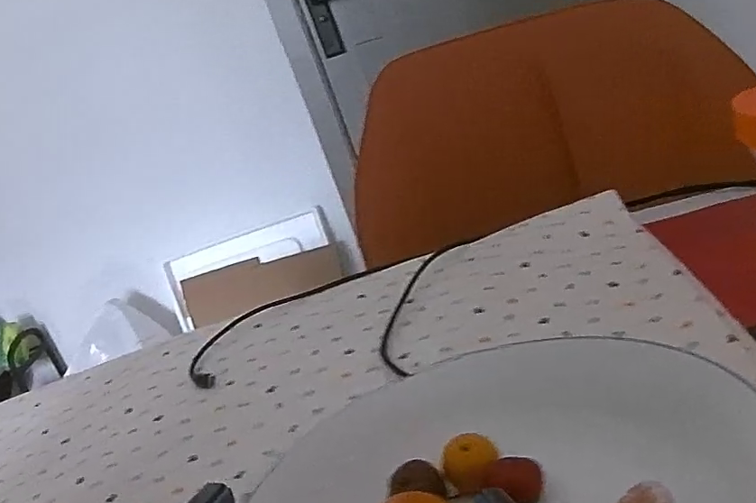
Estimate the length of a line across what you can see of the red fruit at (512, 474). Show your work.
Actual span: about 2.2 cm
Endpoints: (491, 464), (543, 490)
Apparent span = sqrt((543 - 491)^2 + (490 - 464)^2) = 58 px
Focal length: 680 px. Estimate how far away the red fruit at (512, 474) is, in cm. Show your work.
Distance from the camera = focal length * actual span / apparent span = 680 * 2.2 / 58 = 25.8 cm
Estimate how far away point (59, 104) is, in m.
1.639
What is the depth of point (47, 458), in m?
0.464
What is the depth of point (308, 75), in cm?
158.2
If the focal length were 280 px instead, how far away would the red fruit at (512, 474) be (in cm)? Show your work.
Distance from the camera = focal length * actual span / apparent span = 280 * 2.2 / 58 = 10.6 cm
